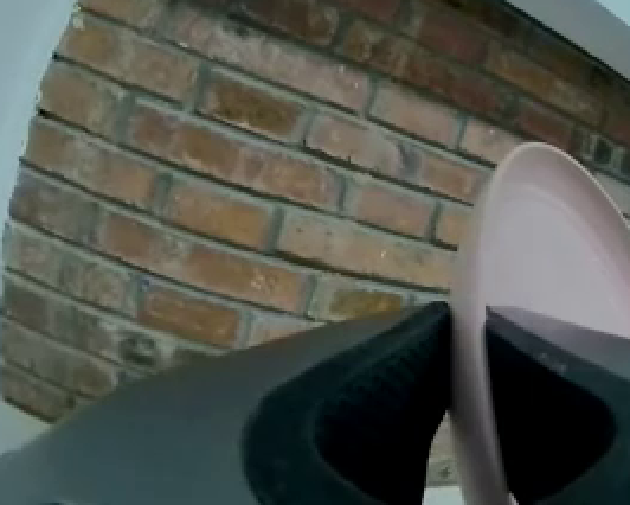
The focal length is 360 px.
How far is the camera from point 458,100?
1.269ft

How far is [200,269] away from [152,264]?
2.04 inches

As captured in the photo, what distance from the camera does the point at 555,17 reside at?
0.292 m

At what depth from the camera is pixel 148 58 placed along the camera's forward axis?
36.0 centimetres

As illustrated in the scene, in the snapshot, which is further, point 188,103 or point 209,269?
point 209,269

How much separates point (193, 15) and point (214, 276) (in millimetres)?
283

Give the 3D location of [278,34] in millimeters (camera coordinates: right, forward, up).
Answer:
(-54, 359, 233)

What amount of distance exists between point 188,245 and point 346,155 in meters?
0.197

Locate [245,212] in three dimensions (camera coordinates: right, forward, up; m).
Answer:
(-0.076, 0.404, 0.041)

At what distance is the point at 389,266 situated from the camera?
1.412 feet

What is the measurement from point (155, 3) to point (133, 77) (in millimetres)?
84

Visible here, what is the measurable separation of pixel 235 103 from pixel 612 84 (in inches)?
22.13

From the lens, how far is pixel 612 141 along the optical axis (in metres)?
0.414

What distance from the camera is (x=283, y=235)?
412 mm

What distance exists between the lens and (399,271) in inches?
17.03

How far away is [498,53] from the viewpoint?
1.221 ft

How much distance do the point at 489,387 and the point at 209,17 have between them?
0.422m

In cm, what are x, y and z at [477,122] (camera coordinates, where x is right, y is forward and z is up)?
(19.9, 39.5, 15.9)

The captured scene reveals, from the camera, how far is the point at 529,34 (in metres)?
0.366

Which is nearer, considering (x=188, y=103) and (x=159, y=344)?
(x=188, y=103)
